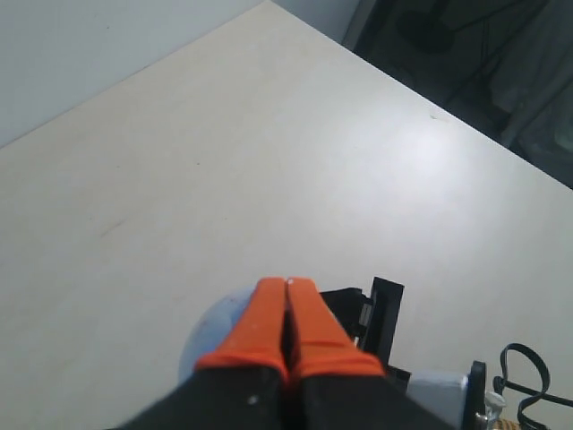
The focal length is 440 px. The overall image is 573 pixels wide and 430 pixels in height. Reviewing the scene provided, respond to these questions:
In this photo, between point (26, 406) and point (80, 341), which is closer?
point (26, 406)

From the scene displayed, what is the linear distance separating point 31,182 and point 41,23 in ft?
0.47

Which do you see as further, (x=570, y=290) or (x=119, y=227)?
(x=570, y=290)

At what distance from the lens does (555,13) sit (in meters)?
1.65

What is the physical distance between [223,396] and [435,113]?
65.7cm

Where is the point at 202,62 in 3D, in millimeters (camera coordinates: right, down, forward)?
(-109, -176, 587)

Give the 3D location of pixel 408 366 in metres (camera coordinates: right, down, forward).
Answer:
(0.115, 0.160, 0.413)

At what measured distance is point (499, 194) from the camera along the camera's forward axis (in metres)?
0.59

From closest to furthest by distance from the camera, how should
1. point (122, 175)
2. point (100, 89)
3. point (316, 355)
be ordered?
point (316, 355)
point (122, 175)
point (100, 89)

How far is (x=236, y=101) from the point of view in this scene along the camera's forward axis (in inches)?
22.08

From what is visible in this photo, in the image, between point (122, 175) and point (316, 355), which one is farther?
point (122, 175)

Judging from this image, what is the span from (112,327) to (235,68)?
0.37 metres

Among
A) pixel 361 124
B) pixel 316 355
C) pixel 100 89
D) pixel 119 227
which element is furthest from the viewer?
pixel 361 124

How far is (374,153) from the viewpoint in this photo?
0.57m

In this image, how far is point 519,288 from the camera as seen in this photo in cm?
50.5

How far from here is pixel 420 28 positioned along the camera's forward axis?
2155 mm

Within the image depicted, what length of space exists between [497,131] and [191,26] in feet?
5.23

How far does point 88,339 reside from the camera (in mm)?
355

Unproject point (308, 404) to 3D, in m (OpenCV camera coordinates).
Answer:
(0.003, 0.031, 0.066)

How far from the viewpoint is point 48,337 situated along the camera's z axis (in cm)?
34.8

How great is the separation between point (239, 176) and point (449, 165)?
11.59 inches

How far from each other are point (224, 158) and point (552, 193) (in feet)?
1.51

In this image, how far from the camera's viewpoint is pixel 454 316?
1.507 feet
